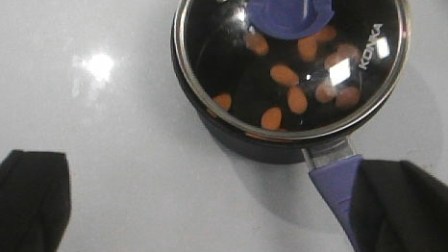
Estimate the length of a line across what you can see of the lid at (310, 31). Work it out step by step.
True size ≈ 17.1 cm
Edge pixels: (173, 31), (408, 31)
Apparent size = 408 − 173 = 235 px
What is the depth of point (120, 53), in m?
0.459
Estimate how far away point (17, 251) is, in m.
0.081
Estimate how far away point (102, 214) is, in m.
0.402
